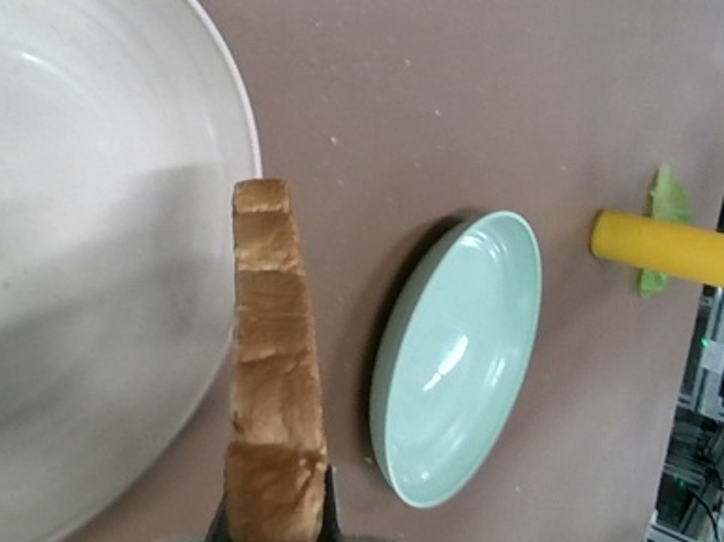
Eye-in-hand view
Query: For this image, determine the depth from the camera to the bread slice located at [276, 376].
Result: 14.2 centimeters.
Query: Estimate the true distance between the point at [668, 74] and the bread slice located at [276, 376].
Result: 80.3 centimeters.
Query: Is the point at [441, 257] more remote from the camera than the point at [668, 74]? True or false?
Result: False.
